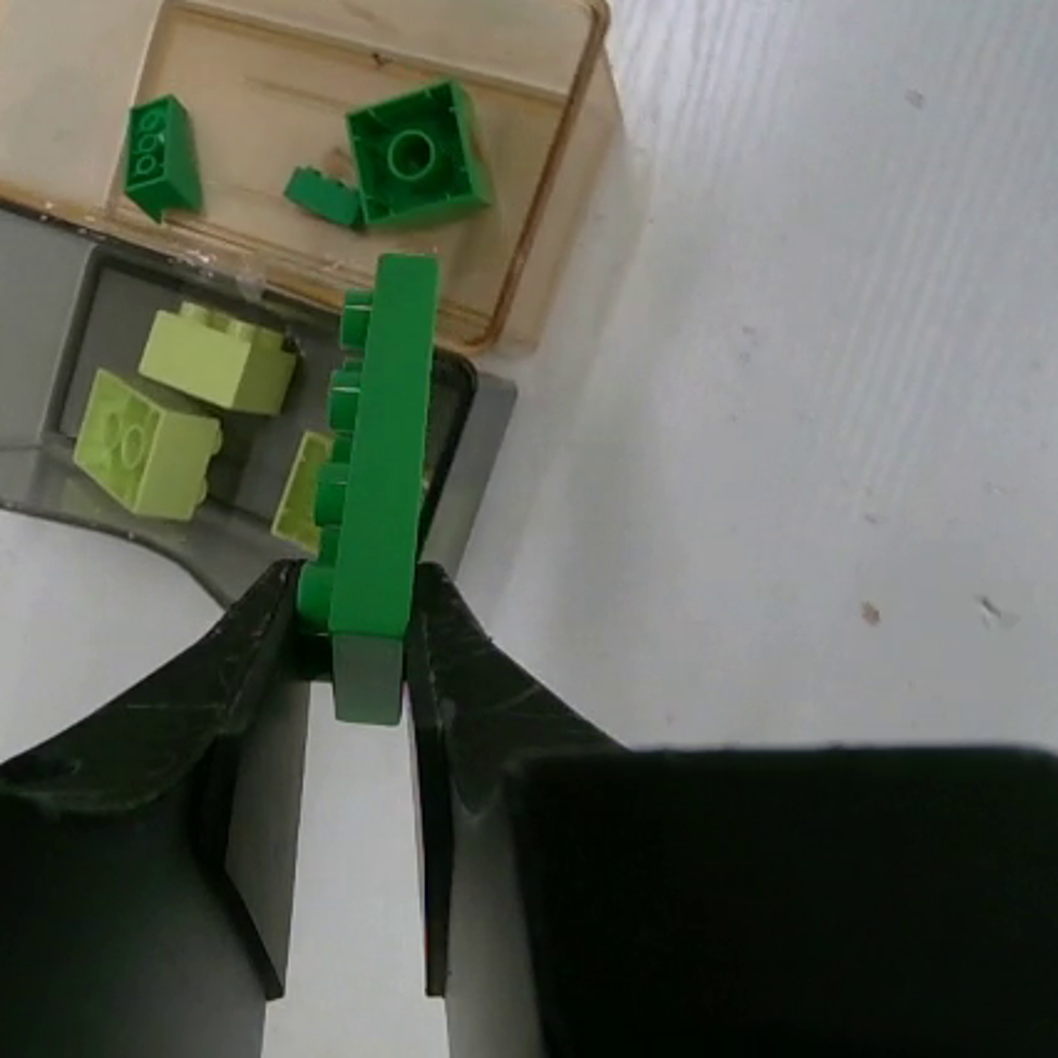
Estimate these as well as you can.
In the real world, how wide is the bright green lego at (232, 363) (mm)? about 24 millimetres
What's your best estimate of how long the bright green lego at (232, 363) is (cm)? about 4.2 centimetres
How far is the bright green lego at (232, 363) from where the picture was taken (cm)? about 26.6 centimetres
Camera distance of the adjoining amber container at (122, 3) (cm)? about 28.9 centimetres
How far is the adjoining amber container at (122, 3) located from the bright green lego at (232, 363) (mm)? about 119 millimetres
